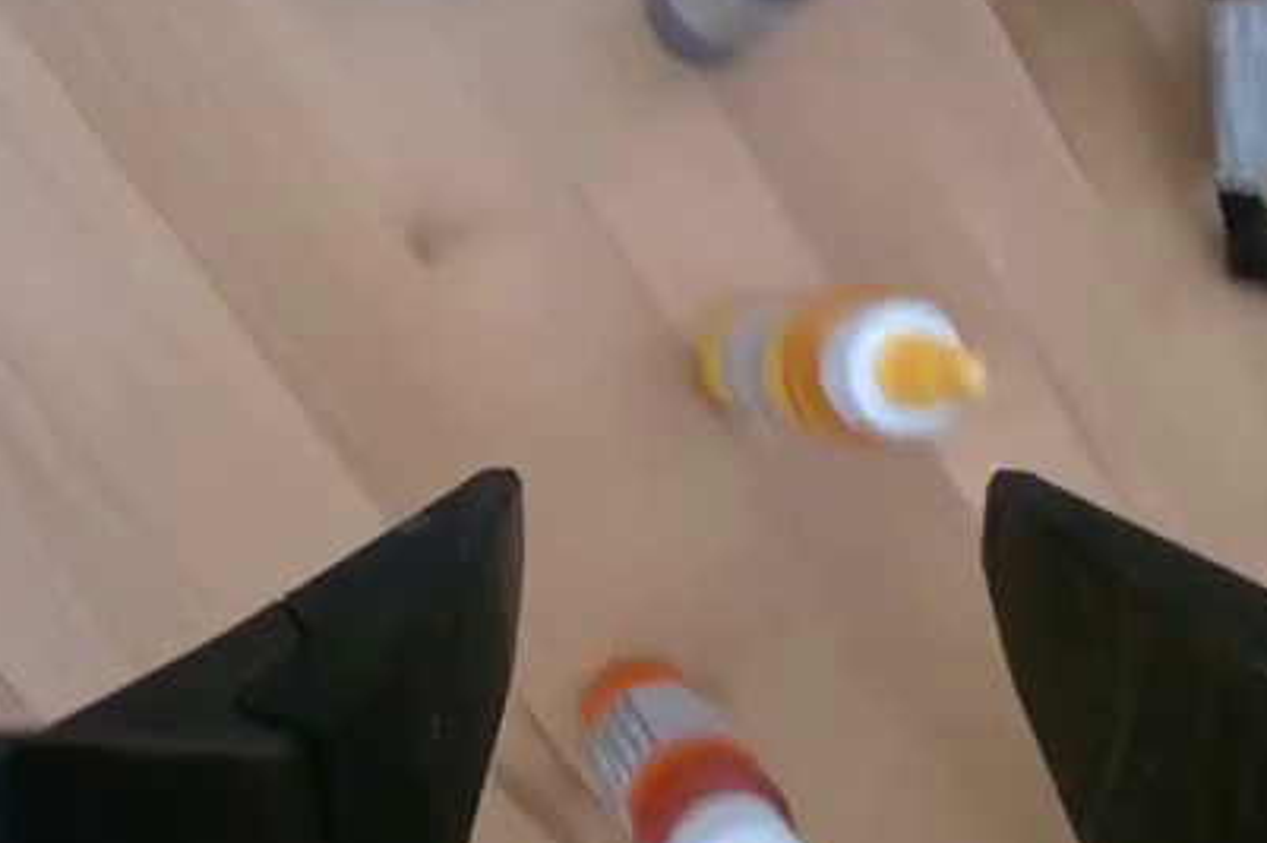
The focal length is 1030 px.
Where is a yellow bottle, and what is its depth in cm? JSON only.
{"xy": [842, 370], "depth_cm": 21.3}
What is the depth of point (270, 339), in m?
0.264
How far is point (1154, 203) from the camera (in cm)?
33.9
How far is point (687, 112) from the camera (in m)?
0.294
